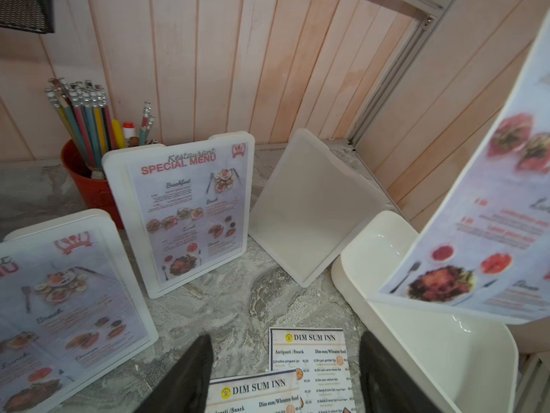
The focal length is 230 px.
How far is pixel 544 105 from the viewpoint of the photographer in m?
0.100

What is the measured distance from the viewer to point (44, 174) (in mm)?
409

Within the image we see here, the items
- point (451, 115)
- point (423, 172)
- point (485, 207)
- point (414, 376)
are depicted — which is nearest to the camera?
point (485, 207)

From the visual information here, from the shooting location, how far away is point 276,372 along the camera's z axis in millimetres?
342

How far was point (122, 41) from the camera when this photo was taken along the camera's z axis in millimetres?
360

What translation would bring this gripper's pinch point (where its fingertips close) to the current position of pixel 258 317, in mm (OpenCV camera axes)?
(-31, 119, 285)

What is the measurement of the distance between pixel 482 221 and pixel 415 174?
622mm

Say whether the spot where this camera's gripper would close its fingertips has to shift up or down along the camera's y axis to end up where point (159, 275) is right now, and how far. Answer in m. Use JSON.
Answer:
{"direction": "down", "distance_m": 0.039}

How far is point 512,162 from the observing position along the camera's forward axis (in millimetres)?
112

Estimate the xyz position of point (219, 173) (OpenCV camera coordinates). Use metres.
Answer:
(-0.071, -0.039, 0.301)

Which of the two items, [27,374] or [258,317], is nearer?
[27,374]

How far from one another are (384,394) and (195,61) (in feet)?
1.638

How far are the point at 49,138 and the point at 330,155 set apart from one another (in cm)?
46.2

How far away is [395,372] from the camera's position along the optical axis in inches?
2.67

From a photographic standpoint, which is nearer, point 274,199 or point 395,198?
point 274,199

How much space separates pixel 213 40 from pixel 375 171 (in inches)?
23.15

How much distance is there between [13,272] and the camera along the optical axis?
0.167 meters

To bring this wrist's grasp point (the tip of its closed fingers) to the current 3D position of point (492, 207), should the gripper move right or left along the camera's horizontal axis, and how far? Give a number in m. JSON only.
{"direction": "right", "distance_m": 0.116}

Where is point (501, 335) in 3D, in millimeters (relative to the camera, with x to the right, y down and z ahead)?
(449, 239, 433)

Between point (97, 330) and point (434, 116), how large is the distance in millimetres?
776

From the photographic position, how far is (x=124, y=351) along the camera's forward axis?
288mm

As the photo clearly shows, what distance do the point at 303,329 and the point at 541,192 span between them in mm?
351

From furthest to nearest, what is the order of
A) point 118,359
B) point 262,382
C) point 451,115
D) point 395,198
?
point 395,198 → point 451,115 → point 262,382 → point 118,359

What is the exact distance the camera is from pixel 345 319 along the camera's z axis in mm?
422

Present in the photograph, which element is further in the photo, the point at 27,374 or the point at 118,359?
the point at 118,359

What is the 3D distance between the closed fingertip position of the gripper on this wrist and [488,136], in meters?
0.131

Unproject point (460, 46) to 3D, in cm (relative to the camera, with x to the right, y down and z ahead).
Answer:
(43.4, -34.9, 52.8)
